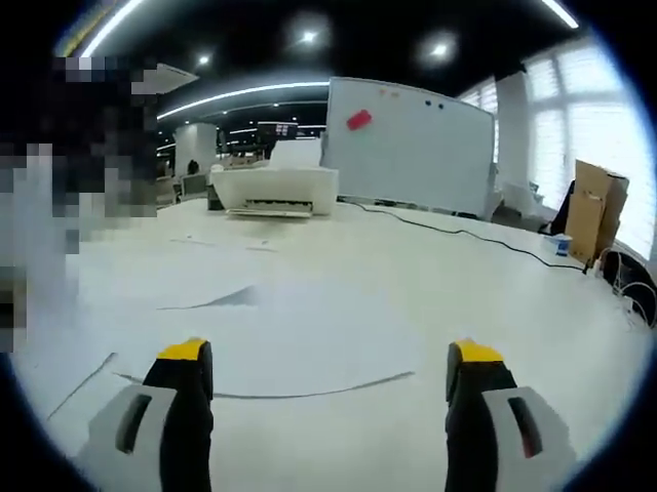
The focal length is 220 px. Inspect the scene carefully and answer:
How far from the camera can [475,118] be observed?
2.513 feet

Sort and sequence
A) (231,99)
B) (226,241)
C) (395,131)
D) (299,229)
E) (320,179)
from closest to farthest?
1. (226,241)
2. (299,229)
3. (320,179)
4. (395,131)
5. (231,99)

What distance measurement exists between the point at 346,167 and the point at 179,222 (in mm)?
723

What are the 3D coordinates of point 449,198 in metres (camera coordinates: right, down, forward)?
(0.597, -0.253, 0.941)

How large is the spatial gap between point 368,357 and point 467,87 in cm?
422.0

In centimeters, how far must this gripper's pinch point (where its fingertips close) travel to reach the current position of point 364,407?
6.1

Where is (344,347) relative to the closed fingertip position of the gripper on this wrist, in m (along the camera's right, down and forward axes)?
(0.002, 0.036, 0.056)

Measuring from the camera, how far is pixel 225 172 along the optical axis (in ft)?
2.029

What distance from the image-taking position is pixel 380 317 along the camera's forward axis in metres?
0.228

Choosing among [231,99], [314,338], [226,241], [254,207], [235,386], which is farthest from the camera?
[231,99]

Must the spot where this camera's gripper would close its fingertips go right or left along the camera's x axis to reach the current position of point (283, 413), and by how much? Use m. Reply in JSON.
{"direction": "left", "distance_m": 0.043}

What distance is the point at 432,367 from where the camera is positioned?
0.156 metres

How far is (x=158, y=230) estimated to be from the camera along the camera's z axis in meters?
0.486

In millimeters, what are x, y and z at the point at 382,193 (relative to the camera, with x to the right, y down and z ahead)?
(246, -259, 962)

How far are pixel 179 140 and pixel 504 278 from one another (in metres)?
6.464

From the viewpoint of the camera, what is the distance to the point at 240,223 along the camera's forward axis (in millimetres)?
554

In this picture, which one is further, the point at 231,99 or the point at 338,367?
the point at 231,99

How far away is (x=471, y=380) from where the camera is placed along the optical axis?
0.199 feet

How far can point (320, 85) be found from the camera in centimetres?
320.4

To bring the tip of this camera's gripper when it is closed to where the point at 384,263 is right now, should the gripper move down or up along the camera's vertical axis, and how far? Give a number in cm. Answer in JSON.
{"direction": "up", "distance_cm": 2.9}

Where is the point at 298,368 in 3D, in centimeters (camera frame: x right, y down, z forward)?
(-2.6, 9.9, 15.8)

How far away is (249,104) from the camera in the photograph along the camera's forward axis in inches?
162.37

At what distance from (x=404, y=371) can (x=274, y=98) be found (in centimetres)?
544.0

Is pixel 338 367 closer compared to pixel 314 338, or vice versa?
pixel 338 367

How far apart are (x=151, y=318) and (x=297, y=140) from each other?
2.985 feet

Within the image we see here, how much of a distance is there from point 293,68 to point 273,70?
1.114ft

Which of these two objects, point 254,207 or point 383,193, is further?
point 383,193
